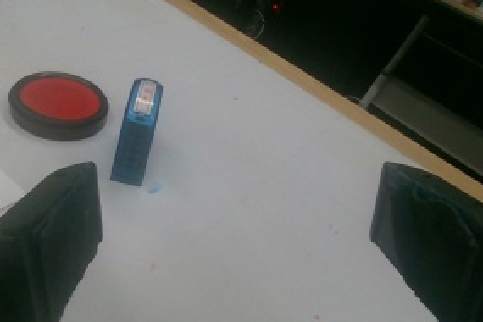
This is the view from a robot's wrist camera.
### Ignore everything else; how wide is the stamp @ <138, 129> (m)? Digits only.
0.020

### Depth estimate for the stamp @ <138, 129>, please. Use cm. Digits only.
21.9

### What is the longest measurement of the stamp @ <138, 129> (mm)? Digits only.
69

